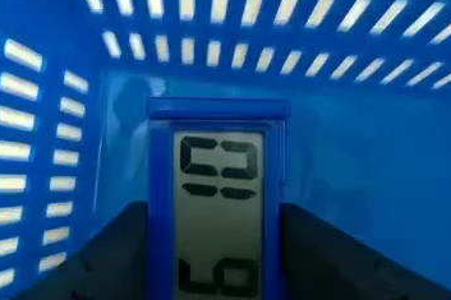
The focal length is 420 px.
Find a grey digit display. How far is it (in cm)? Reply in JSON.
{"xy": [216, 156], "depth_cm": 9.7}
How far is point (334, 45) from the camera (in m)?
0.104
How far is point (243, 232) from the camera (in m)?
0.097
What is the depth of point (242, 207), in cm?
9.7
